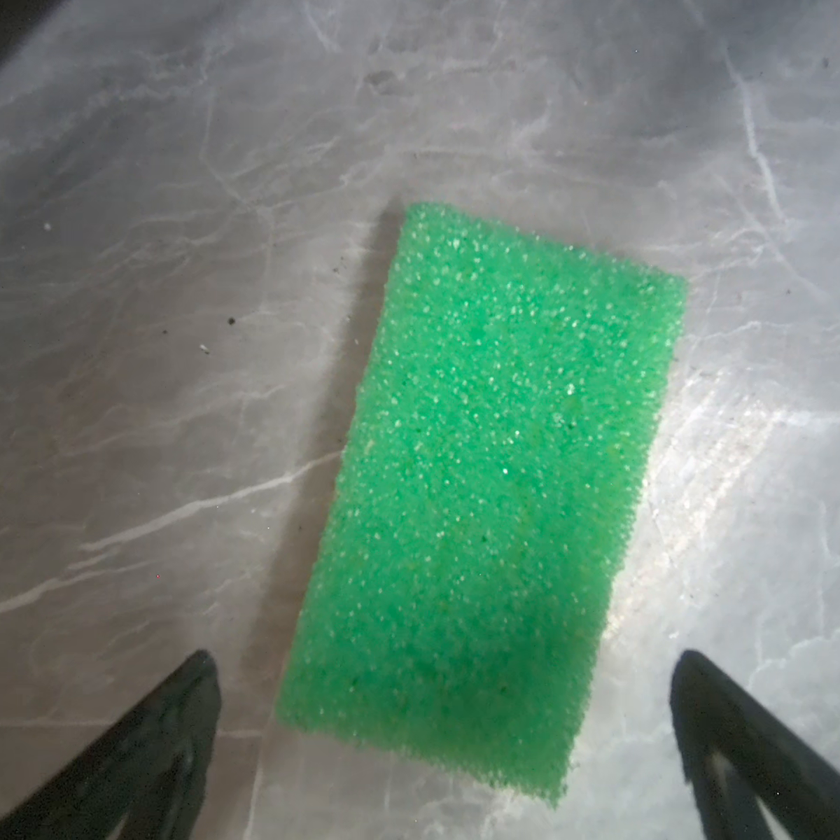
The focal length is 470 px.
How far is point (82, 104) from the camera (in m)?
0.128
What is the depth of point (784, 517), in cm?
12.7
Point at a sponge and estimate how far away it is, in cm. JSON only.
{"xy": [512, 386], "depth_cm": 11.1}
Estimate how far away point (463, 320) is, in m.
0.111
